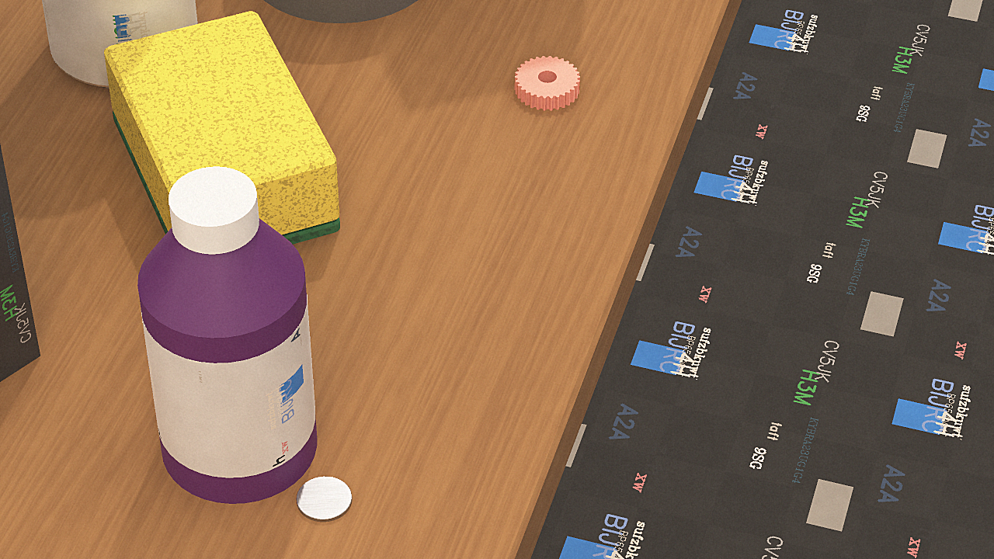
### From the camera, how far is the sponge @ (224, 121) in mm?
Around 979 mm

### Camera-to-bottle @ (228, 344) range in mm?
Around 829 mm

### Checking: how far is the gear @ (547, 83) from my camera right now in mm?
Around 1048 mm

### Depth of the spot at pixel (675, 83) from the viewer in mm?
Around 1060 mm

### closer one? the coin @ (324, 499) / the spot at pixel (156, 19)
The coin @ (324, 499)

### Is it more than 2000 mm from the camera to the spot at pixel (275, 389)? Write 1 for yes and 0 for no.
0

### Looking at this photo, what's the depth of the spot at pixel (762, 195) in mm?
Around 1992 mm

